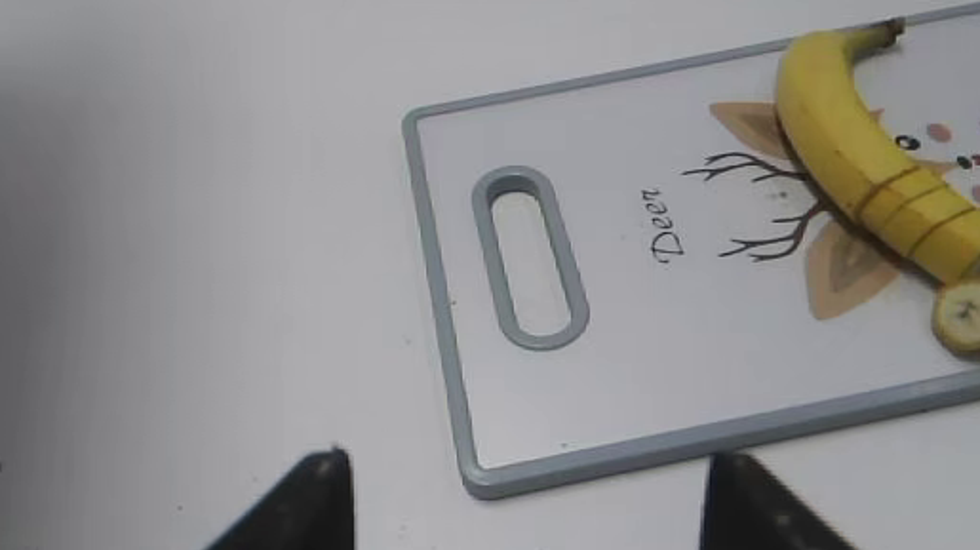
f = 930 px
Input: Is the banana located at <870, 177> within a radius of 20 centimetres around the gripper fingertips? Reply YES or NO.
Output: NO
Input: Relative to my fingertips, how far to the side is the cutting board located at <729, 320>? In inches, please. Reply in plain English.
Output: The lateral move that lines the hand up with the cutting board located at <729, 320> is 3.5 inches to the right.
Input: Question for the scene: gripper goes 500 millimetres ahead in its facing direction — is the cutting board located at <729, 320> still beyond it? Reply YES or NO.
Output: NO
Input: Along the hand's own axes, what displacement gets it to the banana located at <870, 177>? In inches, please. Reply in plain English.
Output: The hand-frame displacement from the fingertips to the banana located at <870, 177> is 5.9 inches to the right, 1.3 inches down and 11.1 inches forward.
